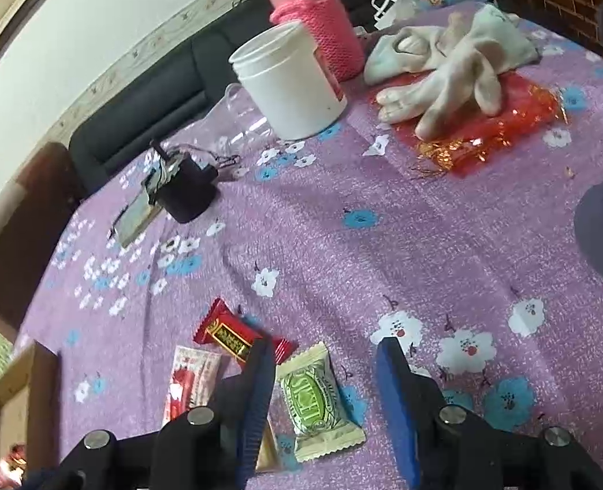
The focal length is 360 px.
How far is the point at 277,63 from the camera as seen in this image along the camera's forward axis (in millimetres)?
296

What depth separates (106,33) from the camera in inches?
50.16

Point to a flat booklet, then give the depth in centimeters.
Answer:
(137,218), 44.1 centimeters

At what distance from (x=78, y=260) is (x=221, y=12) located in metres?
1.31

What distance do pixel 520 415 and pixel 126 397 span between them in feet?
0.90

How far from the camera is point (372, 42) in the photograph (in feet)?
1.33

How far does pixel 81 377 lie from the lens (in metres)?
0.30

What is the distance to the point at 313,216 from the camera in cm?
24.9

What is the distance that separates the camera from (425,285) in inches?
7.00

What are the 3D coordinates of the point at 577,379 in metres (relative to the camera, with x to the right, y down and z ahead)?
(0.120, 0.059, 0.112)

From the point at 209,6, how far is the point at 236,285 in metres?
1.52

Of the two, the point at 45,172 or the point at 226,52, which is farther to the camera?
the point at 45,172

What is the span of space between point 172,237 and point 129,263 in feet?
0.24

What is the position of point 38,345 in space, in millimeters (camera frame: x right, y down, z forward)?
(-321, 117, 332)

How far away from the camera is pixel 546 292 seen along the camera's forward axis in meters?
0.14

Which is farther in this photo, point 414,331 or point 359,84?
point 359,84

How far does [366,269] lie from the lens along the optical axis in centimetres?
20.0

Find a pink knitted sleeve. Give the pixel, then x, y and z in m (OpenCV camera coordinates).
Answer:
(316, 19), at (0.013, -0.253, 0.341)
